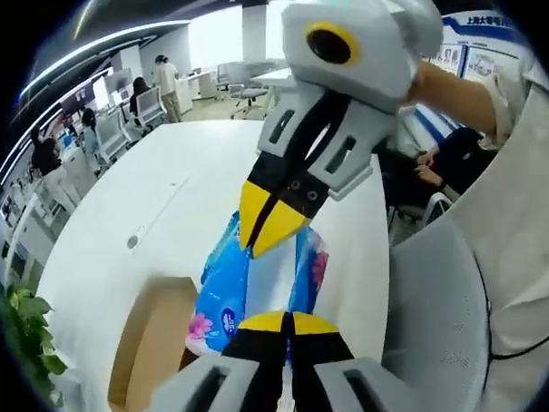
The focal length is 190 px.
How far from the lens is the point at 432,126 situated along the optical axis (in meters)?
1.692

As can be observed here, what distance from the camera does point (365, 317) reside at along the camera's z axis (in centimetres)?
26.2

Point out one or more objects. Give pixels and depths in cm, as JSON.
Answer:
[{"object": "soft blue tissue pack", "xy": [221, 290], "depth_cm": 12.0}, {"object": "grey chair", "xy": [435, 322], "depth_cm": 18.7}, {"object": "box", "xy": [152, 336], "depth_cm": 21.8}]

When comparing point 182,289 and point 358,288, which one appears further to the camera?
point 358,288

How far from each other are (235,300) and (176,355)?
0.628 feet

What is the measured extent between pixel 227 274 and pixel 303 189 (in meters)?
0.077

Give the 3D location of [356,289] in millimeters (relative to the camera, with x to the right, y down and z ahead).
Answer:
(147, 151, 299)

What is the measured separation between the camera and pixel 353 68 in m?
0.073

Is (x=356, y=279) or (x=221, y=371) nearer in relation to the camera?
(x=221, y=371)

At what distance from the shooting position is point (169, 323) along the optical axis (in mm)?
218

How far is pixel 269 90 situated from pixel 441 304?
8.808 feet

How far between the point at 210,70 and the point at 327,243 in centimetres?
482.5

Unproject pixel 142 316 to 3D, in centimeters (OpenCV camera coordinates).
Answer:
(-24.7, 19.1, 24.4)

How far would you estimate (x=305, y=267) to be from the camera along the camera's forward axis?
13.5cm

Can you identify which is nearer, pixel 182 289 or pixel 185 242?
pixel 182 289

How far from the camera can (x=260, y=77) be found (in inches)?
72.33

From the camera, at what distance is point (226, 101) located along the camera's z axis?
141.66 inches

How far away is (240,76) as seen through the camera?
8.330 feet
